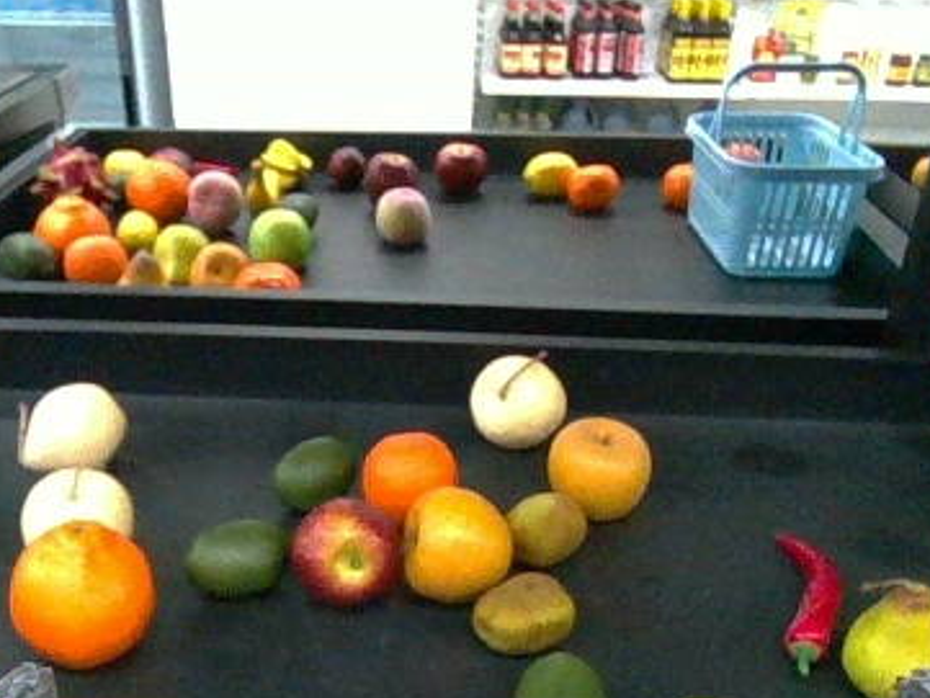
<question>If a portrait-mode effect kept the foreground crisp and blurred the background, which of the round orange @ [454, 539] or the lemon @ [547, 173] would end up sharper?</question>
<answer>the round orange</answer>
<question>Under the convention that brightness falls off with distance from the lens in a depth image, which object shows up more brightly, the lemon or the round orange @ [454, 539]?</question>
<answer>the round orange</answer>
